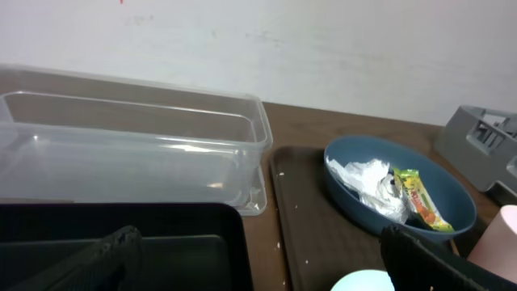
Operator: Camera view: the pale whitish cup at <493, 255> left or right of the gripper?
Robot: Right
Operator: My fingers need to get to the brown tray at <331, 247>. Left or right, up or down, forward or back, by how much each (centimetres)?
Robot: Right: 8.2 centimeters, down: 16.4 centimeters, forward: 14.7 centimeters
Operator: gripper to the black tray at <192, 233>: go left or go right?
Robot: Left
Operator: How much more must the gripper move forward for its fingers to be level with the black tray at <192, 233> (centimetres)?
Robot: About 13.9 centimeters
Operator: How far in front of the tool tip does the pale whitish cup at <493, 255> sit along the gripper's pointing direction, ignoring sideways offset (centimetres)?
Robot: About 12.0 centimeters
